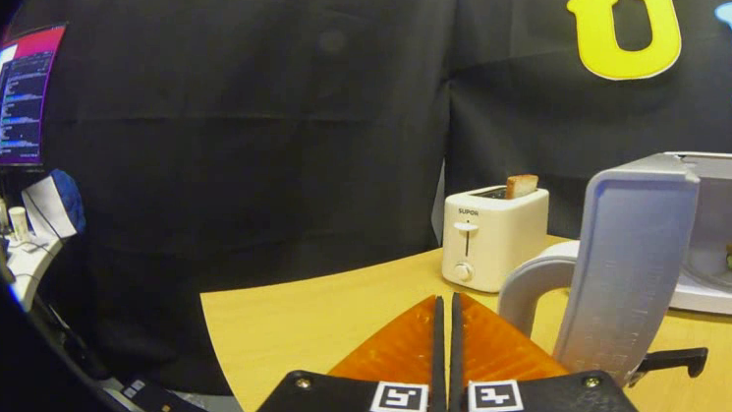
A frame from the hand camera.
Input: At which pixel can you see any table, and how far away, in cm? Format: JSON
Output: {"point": [306, 325], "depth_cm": 35.7}
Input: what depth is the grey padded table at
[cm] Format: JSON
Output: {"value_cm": null}
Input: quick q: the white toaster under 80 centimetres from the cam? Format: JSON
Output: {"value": true}
